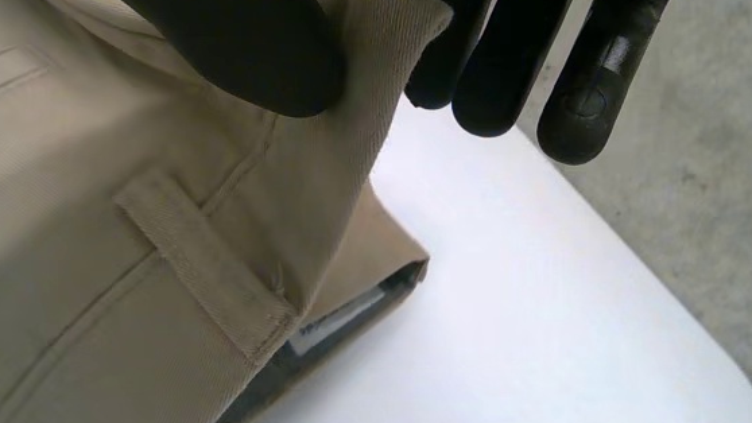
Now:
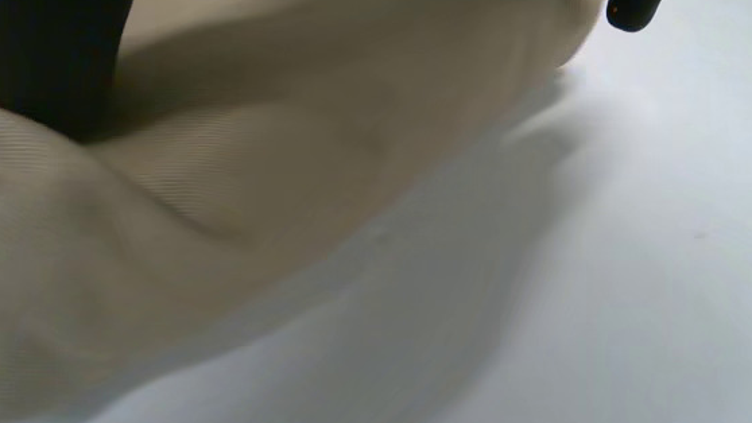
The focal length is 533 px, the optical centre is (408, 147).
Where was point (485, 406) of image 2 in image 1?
out of view
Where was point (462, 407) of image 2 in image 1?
out of view
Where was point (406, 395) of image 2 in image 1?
out of view
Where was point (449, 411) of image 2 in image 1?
out of view
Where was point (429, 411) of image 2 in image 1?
out of view
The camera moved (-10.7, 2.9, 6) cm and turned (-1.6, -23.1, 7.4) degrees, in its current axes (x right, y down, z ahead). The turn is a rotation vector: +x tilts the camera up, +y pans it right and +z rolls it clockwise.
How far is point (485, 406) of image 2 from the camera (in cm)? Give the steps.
In image 1: out of view, so can't triangulate
Depth by eye ≈ 21.5 cm
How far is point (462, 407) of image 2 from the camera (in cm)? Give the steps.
In image 1: out of view, so can't triangulate
Depth by eye ≈ 21.3 cm
